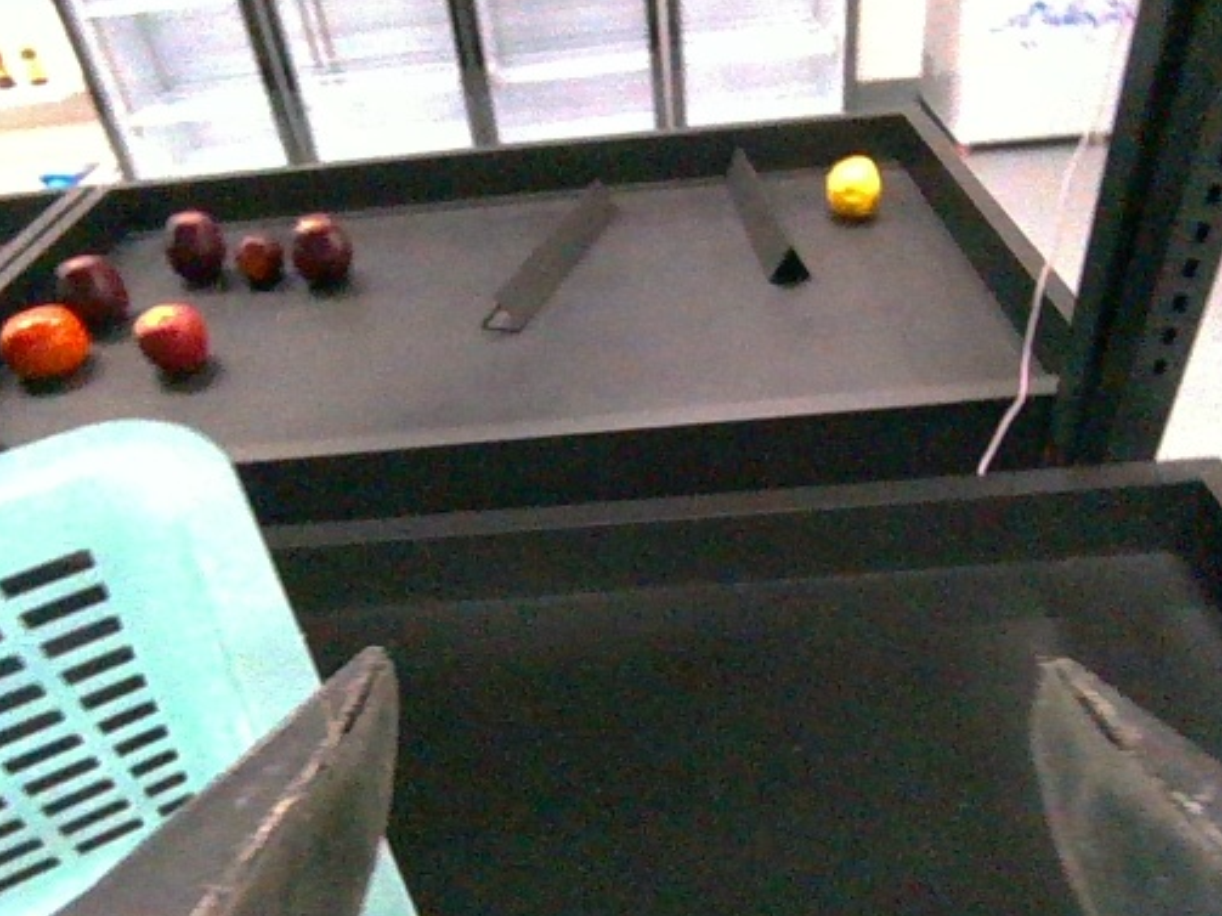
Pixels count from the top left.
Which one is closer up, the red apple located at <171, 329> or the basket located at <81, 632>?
It's the basket.
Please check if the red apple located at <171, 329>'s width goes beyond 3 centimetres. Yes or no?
Yes.
